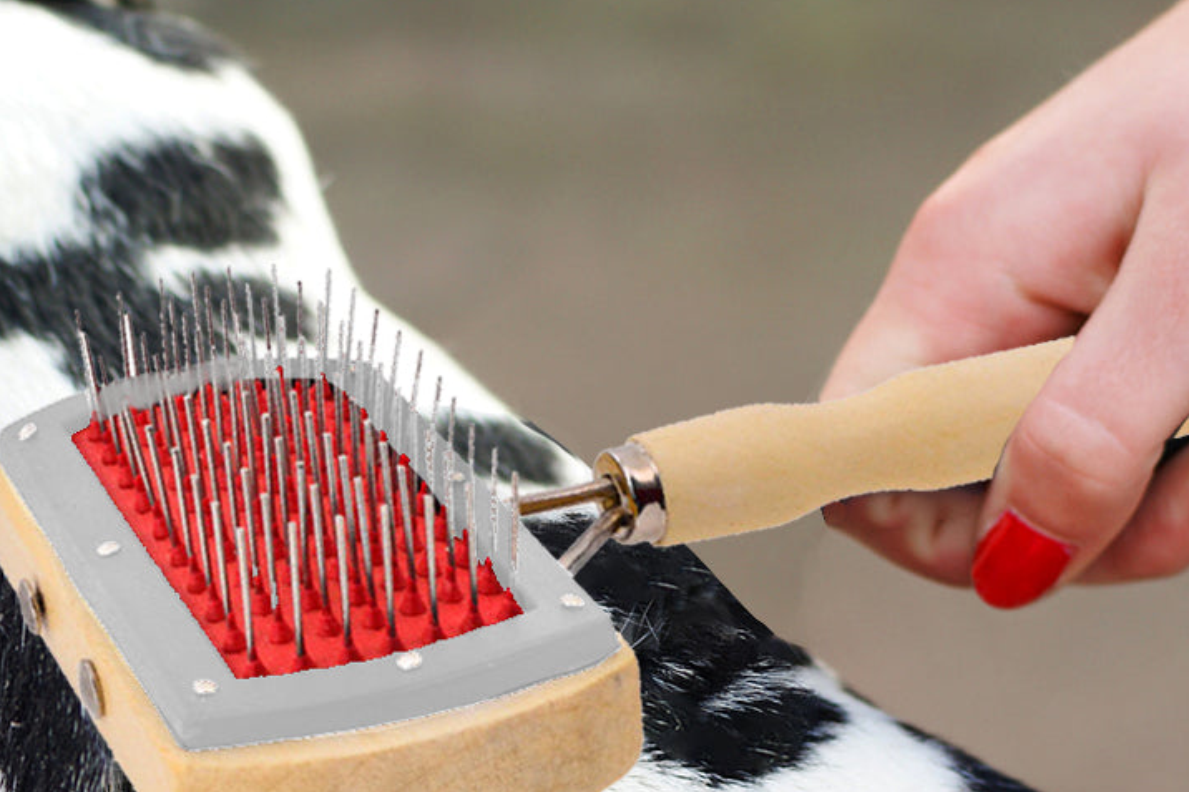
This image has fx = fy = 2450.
width of the grey plastic frame?
roughly 54 mm
Camera distance of the grey plastic frame?
Depth: 331 mm.
